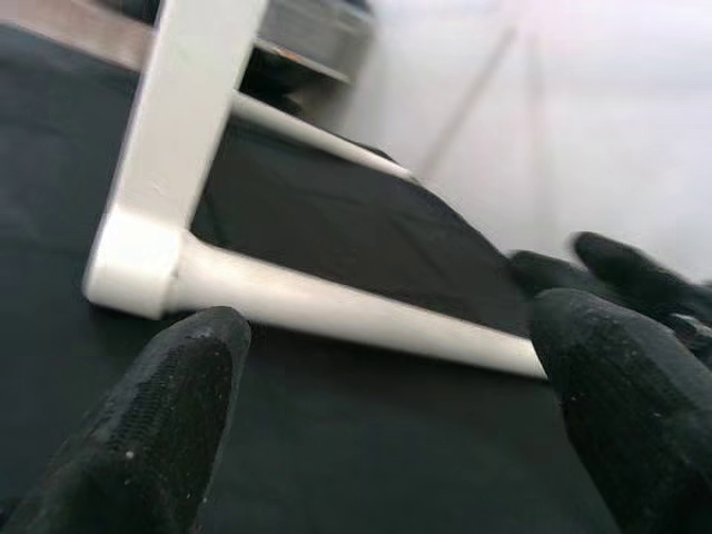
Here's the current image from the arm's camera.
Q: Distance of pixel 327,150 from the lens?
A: 31.3 in
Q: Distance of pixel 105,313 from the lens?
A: 9.9 in
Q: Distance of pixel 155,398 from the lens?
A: 2.6 in
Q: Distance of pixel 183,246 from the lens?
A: 10.5 in
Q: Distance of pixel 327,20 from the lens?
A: 38.6 in
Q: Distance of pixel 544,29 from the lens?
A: 31.9 in
